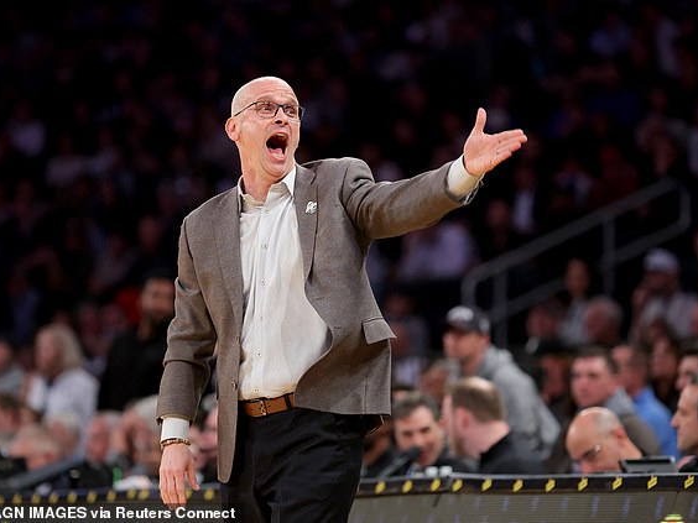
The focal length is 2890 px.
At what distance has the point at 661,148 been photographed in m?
21.9

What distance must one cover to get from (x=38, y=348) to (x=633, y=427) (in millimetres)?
8201

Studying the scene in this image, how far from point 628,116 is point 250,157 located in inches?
614

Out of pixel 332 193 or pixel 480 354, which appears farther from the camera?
pixel 480 354

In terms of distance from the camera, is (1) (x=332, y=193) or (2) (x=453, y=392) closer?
(1) (x=332, y=193)

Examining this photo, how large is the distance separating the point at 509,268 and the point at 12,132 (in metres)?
9.52

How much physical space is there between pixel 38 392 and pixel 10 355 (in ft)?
8.95

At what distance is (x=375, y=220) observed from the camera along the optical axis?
779cm

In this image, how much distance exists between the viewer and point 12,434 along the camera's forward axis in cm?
1853

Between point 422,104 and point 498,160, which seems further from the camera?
point 422,104

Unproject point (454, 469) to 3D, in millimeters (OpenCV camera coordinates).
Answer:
(499, 981, 13641)

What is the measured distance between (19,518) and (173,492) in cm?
240

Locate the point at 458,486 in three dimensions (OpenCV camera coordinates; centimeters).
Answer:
(36, 74, 955)

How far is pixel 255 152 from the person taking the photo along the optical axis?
833 centimetres

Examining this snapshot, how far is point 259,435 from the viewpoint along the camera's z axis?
26.1 feet

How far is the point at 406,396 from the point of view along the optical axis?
50.4ft

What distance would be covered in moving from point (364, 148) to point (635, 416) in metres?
11.5

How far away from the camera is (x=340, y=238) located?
7941 millimetres

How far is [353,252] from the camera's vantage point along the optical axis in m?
7.98

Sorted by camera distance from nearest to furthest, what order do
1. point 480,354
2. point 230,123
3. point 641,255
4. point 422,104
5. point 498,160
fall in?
point 498,160, point 230,123, point 480,354, point 641,255, point 422,104

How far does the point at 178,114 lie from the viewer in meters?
29.4

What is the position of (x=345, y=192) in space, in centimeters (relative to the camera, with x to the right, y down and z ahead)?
(-1, -19, 807)

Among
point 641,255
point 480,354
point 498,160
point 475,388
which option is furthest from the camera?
point 641,255
